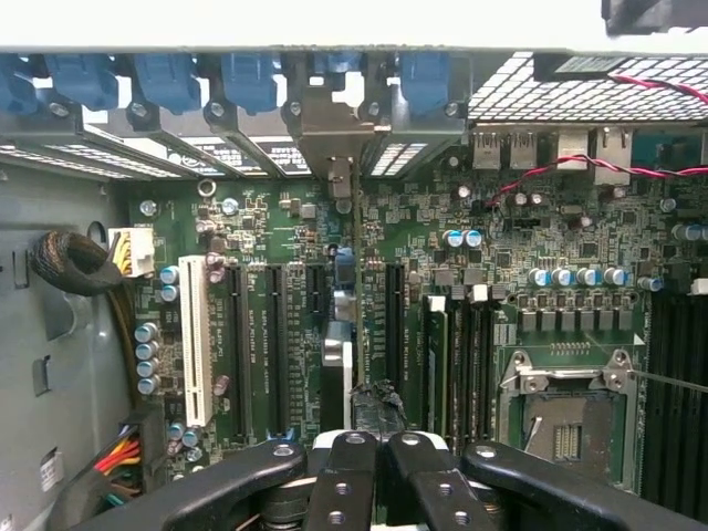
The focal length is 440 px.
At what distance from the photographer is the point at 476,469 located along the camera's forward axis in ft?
0.31

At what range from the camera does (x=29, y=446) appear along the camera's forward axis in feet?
0.53

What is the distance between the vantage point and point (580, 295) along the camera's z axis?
230 millimetres

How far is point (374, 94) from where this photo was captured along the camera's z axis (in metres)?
0.11

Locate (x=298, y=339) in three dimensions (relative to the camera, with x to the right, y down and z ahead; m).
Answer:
(-0.029, 0.036, 0.230)

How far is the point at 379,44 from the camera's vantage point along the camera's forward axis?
0.07 meters

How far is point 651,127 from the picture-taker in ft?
0.63

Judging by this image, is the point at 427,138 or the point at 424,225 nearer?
the point at 427,138

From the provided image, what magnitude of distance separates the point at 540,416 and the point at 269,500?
0.19 metres

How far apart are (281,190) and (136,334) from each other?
104 mm

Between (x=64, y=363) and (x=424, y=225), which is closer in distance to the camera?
(x=64, y=363)

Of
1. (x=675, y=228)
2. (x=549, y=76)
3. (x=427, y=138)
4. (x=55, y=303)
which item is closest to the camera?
(x=549, y=76)

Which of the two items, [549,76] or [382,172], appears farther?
[382,172]

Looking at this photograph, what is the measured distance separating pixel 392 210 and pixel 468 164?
44 mm

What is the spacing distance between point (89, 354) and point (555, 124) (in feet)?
0.77

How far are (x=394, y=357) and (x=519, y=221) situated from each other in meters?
0.10

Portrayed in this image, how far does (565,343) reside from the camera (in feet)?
0.77

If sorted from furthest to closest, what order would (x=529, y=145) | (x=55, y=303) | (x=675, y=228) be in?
(x=675, y=228), (x=529, y=145), (x=55, y=303)

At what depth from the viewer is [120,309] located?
0.22 metres

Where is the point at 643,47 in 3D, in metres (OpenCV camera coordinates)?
(0.051, -0.039, 0.075)

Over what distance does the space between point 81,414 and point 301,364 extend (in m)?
0.10

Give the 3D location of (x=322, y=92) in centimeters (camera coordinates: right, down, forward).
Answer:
(-0.8, -4.6, 11.1)

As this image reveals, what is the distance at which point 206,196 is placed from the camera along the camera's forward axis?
0.22 metres
